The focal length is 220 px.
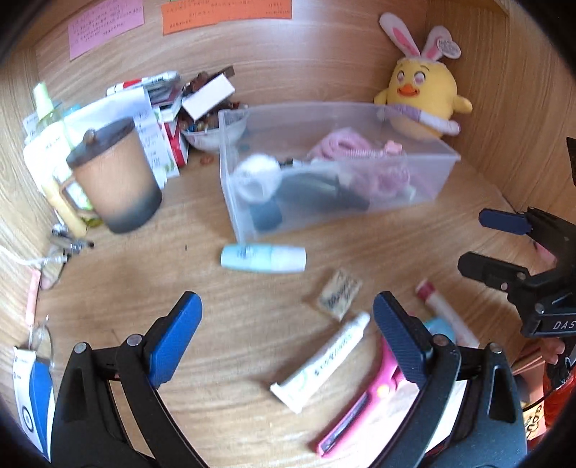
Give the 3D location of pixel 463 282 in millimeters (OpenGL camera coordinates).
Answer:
(177, -49, -168)

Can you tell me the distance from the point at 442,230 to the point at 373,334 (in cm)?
15.5

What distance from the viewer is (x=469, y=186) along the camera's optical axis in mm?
273

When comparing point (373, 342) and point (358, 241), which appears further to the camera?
point (358, 241)

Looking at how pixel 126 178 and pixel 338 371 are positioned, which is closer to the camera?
pixel 338 371

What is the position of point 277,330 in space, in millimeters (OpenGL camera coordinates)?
(-8, -72, -152)

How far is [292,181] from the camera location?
161 millimetres

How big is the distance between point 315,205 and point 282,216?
0.03 m

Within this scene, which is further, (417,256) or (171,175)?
(171,175)

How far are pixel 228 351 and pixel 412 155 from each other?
227 millimetres

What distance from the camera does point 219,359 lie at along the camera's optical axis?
13.6 centimetres

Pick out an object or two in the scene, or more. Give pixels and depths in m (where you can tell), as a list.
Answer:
- brown lidded mug (115, 176): 0.163 m
- pale blue bottle (263, 257): 0.179 m
- small clear packet (338, 293)
- white tube (320, 364): 0.125 m
- red cap (426, 290): 0.154 m
- yellow chick plush (421, 97): 0.276 m

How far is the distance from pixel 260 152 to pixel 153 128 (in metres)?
0.15

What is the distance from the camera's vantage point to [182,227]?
21.9 cm

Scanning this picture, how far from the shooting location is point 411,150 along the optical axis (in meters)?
0.27

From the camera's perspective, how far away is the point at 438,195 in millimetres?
253

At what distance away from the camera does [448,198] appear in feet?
0.82

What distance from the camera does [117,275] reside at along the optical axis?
0.581 feet
